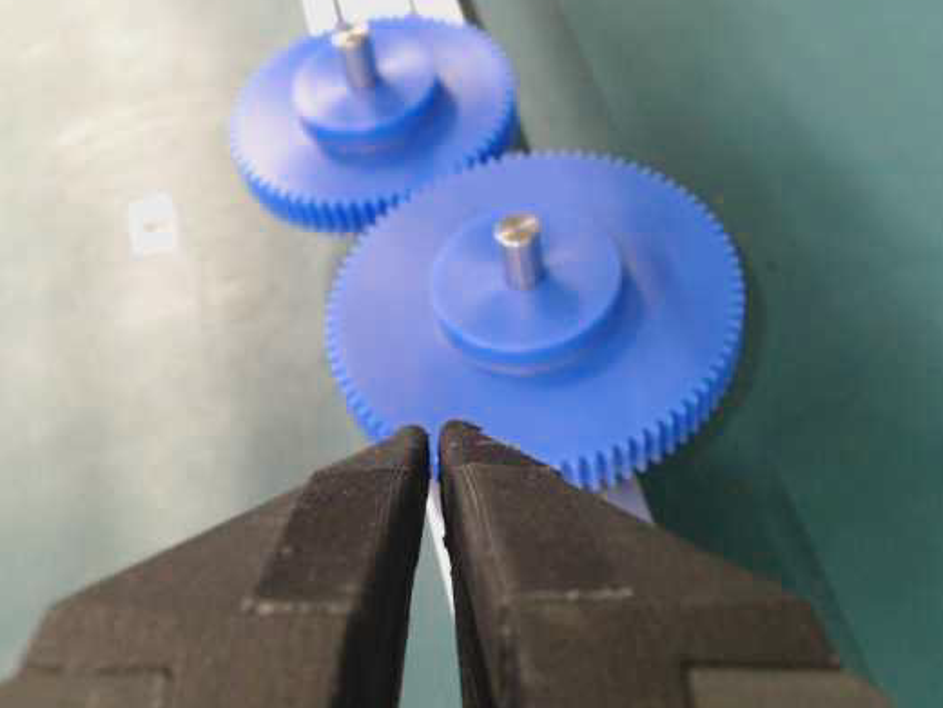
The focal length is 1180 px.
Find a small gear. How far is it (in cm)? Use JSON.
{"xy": [359, 115], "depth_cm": 38.3}
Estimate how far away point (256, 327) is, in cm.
41.7
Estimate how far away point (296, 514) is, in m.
0.11
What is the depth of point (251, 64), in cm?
50.5
